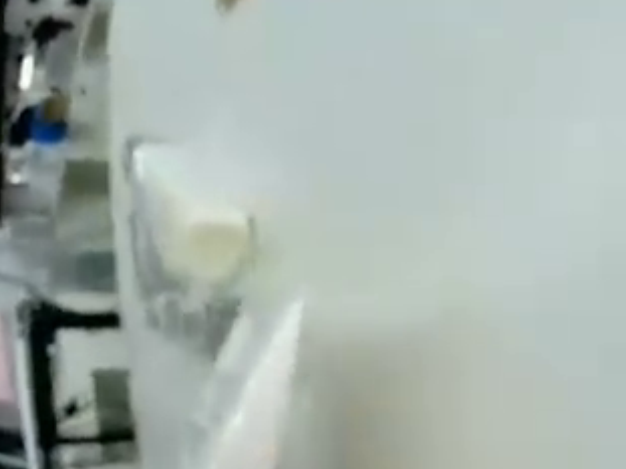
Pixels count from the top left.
**whats closer to the camera the surface at column 558, row 242 or the surface at column 162, row 234
Reply in plain English.**
The surface at column 558, row 242 is the nearer one.

**farther from camera: the surface at column 117, row 85 than the surface at column 413, row 401? Yes or no?**
yes

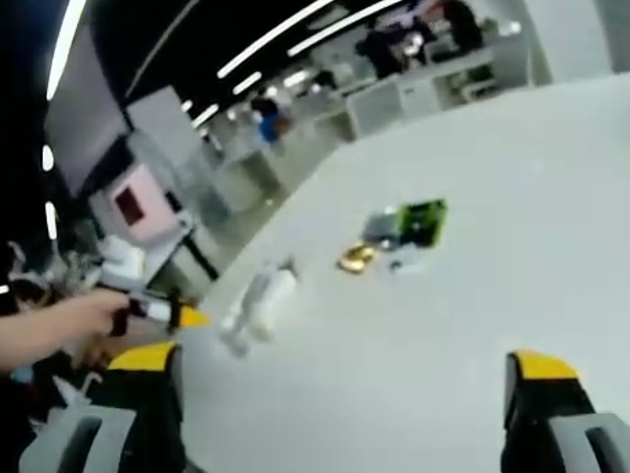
**whats closer to the camera the surface at column 117, row 75 or the surface at column 203, row 262
Reply in plain English.**
The surface at column 203, row 262 is the nearer one.

**farther from camera: the surface at column 484, row 57 than the surface at column 367, row 374? Yes or no?**
yes

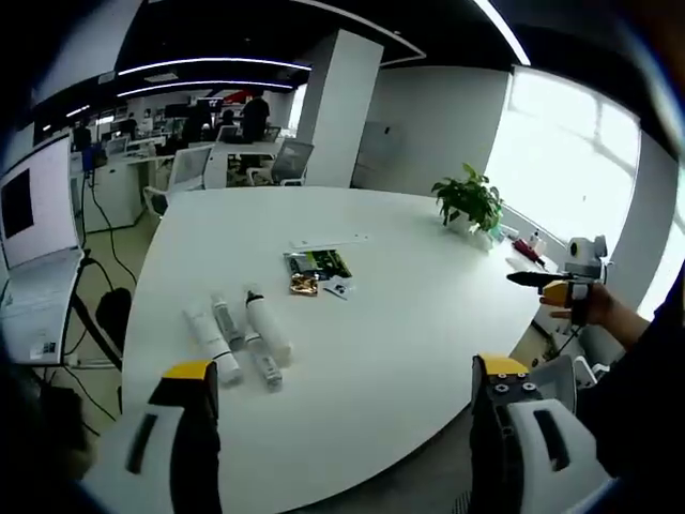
**whats closer to the camera the surface at column 242, row 425 or the surface at column 504, row 129
Reply in plain English.**
The surface at column 242, row 425 is the nearer one.

**farther from camera: the surface at column 272, row 146 than the surface at column 393, row 146? Yes or no?**
no

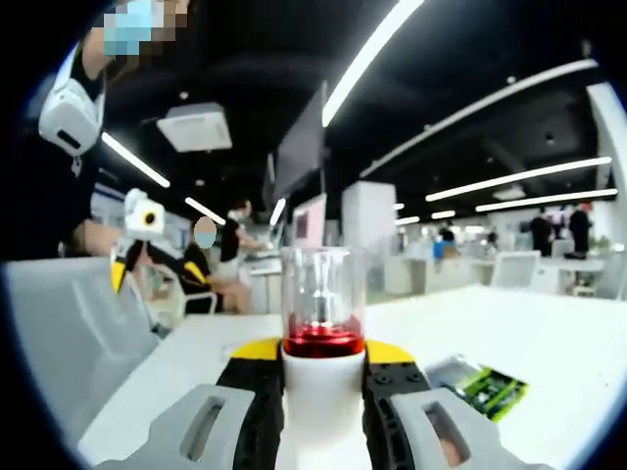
**whats closer to the camera the surface at column 417, row 204 or the surface at column 409, row 123
Reply in plain English.**
The surface at column 409, row 123 is the nearer one.

**farther from camera: the surface at column 352, row 344 than the surface at column 489, row 172? Yes or no?**
no

